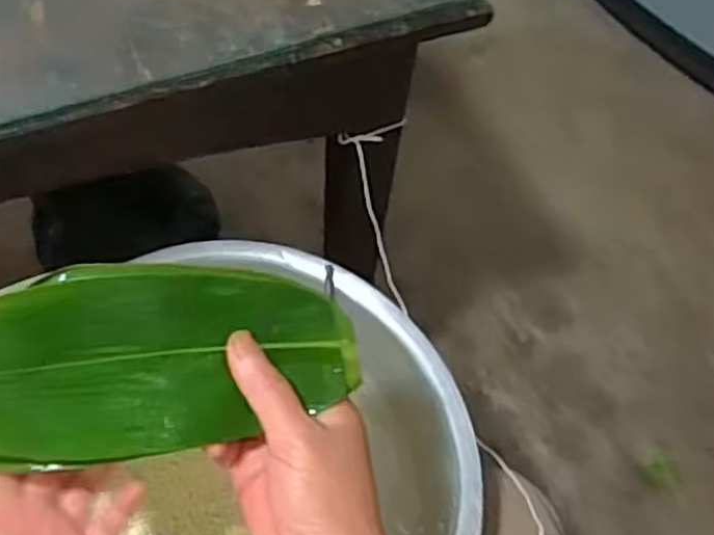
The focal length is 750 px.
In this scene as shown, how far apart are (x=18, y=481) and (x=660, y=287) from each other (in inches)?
48.67

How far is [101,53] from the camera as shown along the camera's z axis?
48.8 centimetres

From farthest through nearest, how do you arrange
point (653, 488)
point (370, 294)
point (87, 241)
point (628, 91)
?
point (628, 91) > point (653, 488) > point (87, 241) > point (370, 294)

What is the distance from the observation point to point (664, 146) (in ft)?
5.270

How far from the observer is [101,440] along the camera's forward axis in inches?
14.48

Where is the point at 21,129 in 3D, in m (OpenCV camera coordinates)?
(-0.219, -0.090, 0.452)

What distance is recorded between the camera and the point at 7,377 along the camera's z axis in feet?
1.137

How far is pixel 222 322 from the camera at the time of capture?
389 mm

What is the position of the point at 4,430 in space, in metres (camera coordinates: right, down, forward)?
(-0.171, 0.081, 0.345)

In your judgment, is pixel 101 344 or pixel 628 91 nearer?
pixel 101 344

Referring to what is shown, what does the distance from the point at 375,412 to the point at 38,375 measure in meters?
0.368

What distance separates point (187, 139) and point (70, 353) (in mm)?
283

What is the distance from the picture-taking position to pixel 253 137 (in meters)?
0.628

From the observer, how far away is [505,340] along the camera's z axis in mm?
1322

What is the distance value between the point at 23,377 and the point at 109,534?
4.45 inches

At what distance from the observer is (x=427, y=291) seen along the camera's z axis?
1319 millimetres

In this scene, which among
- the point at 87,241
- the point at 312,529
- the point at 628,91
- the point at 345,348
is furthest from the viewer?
the point at 628,91

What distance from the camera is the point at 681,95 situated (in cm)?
161.6

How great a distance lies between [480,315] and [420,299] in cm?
9.8

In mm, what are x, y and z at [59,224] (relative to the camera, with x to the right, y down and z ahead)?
(-431, -59, 1027)

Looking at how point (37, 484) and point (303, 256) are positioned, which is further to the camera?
point (303, 256)

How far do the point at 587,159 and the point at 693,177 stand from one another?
0.187 m
